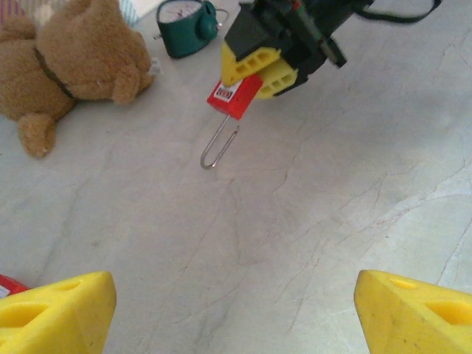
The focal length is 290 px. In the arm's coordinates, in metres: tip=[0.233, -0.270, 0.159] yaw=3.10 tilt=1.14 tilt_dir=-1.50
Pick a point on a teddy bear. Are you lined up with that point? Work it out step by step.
Teddy bear: pixel (85, 55)
Going straight down, the gripper lands at: (278, 351)
Error right in the image ~ -0.196 m
Error up in the image ~ 0.309 m
Image right, in the arm's axes = (cos(yaw), sin(yaw)) = (cos(3.10), sin(3.10)) = (-0.999, 0.042)
Image up, in the arm's axes = (-sin(yaw), cos(yaw)) = (-0.042, -0.999)
Move = error right * image right + error up * image up = -0.196 * (-0.999, 0.042) + 0.309 * (-0.042, -0.999) = (0.183, -0.317) m
Goal = tip + move = (0.233, -0.270) + (0.183, -0.317) = (0.416, -0.587) m
Distance to move = sqrt(0.183**2 + (-0.317)**2) = 0.366 m
Lined up (within 0.02 m)? 0.366 >= 0.02, so no
